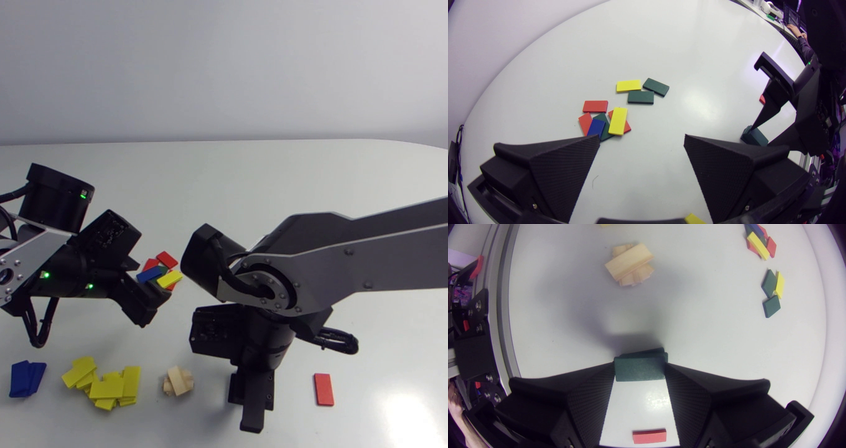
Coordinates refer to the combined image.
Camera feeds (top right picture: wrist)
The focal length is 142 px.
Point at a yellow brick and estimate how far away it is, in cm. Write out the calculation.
Pixel: (628, 85)
Opposite edges: (616, 87), (640, 84)
Size in the image = √((640 − 616)² + (87 − 84)²) = 24 px
Physical size ≈ 4.2 cm
Distance = focal length × physical size / size in the image = 142 × 4.2 / 24 = 24.8 cm
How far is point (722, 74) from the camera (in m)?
0.25
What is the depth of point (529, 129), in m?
0.21
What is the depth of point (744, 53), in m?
0.29
